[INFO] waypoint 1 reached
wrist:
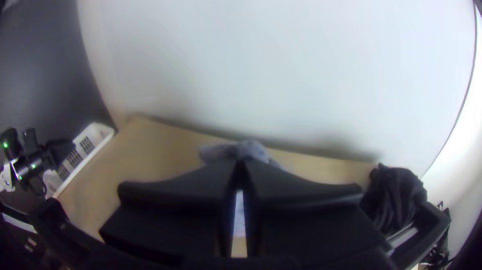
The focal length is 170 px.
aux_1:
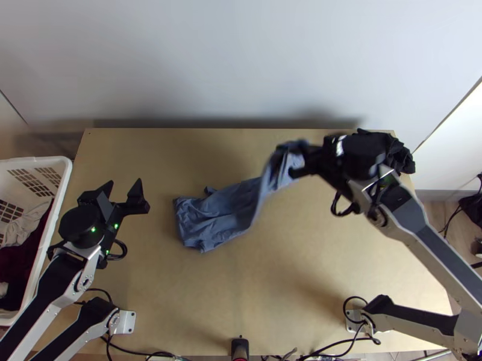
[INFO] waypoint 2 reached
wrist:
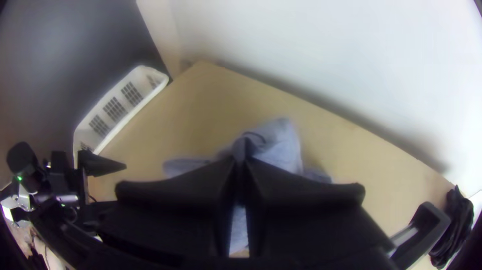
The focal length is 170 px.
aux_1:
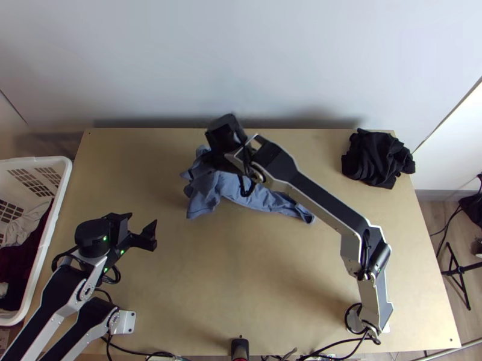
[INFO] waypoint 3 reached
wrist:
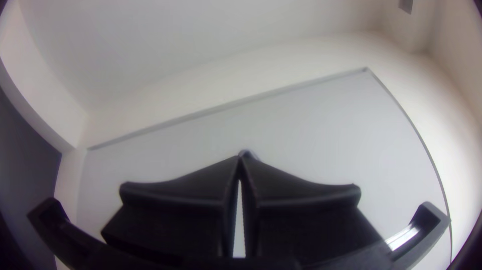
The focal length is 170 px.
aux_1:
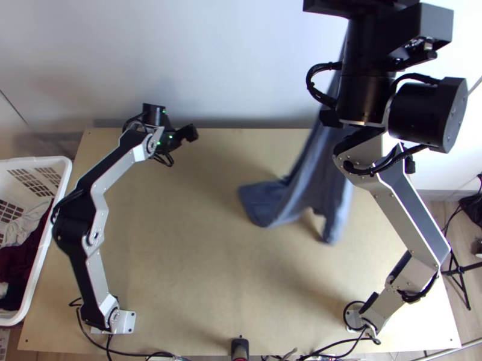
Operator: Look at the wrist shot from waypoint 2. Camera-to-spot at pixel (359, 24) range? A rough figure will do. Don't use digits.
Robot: Thirty centimetres
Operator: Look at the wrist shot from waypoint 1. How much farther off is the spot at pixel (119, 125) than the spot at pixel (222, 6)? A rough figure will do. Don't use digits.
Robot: Eighty-eight centimetres
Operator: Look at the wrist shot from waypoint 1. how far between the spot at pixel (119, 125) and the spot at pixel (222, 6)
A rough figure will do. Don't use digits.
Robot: One hundred forty-seven centimetres
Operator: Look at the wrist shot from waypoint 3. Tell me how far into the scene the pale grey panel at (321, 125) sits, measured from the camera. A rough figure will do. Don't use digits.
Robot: Sixty-three centimetres
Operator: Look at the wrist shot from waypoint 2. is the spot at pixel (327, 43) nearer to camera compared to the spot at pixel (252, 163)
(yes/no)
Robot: No
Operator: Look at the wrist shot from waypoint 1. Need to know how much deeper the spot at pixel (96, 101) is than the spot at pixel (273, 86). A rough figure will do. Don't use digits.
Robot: Sixty-six centimetres
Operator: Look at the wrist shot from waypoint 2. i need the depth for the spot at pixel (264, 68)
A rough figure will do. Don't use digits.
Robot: Sixty-four centimetres
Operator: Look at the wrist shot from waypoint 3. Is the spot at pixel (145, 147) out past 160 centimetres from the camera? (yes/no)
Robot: No
